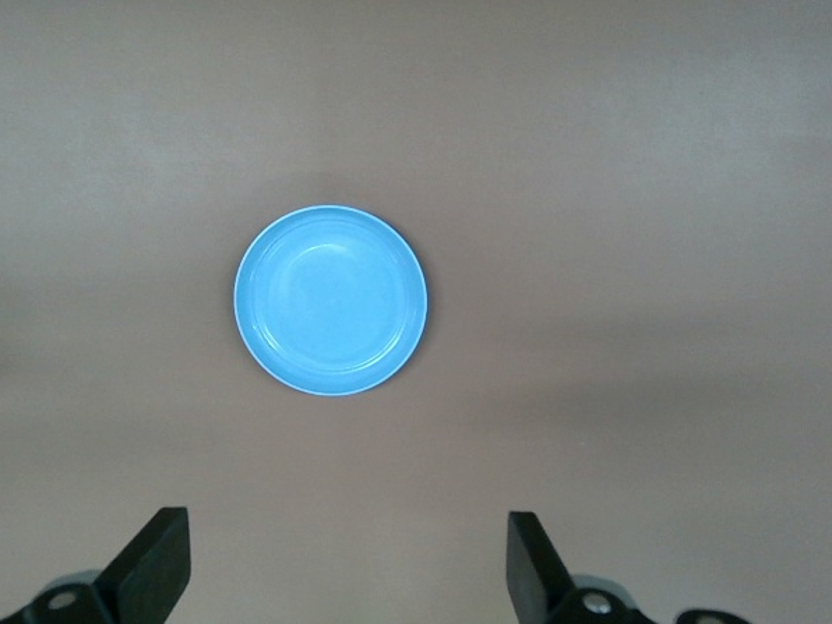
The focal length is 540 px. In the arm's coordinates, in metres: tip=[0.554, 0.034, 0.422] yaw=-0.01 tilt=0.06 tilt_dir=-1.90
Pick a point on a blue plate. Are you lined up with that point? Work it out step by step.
Blue plate: pixel (331, 302)
Going straight down, the gripper lands at: (382, 311)
Error right in the picture ≈ -0.055 m
Error up in the picture ≈ 0.009 m
Picture right, in the arm's axes = (cos(yaw), sin(yaw)) = (cos(-0.01), sin(-0.01)) = (1.000, -0.010)
Picture up, in the arm's axes = (-sin(yaw), cos(yaw)) = (0.010, 1.000)
Move = error right × picture right + error up × picture up = -0.055 × (1.000, -0.010) + 0.009 × (0.010, 1.000) = (-0.055, 0.010) m
New position = tip + move = (0.554, 0.034) + (-0.055, 0.010) = (0.499, 0.044) m
Distance to move = √((-0.055)² + 0.010²) = 0.056 m
Lined up (within 0.02 m)? 0.056 ≥ 0.02, so no
